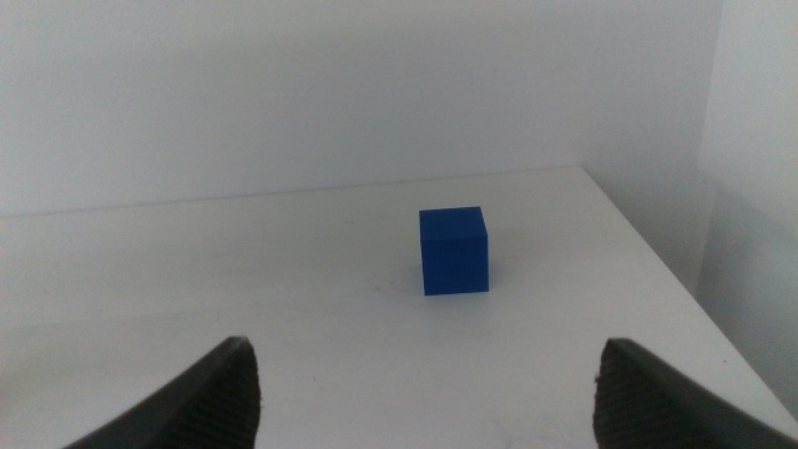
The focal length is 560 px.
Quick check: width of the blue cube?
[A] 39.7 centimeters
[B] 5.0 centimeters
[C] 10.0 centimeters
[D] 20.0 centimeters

[B]

